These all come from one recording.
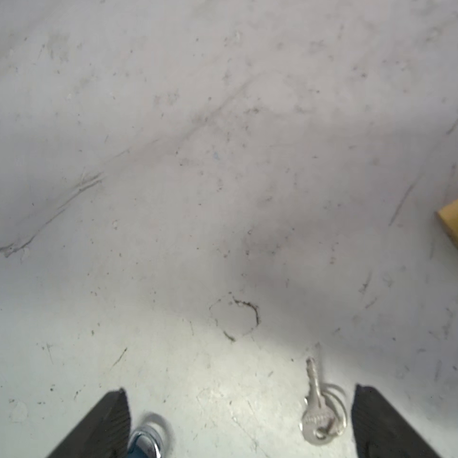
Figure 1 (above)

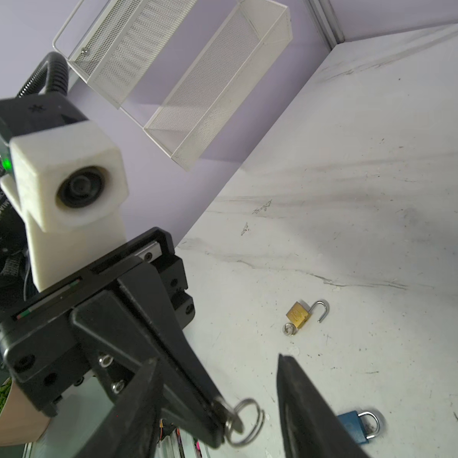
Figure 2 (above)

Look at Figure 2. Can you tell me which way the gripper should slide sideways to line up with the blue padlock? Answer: right
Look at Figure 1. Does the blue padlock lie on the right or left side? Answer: left
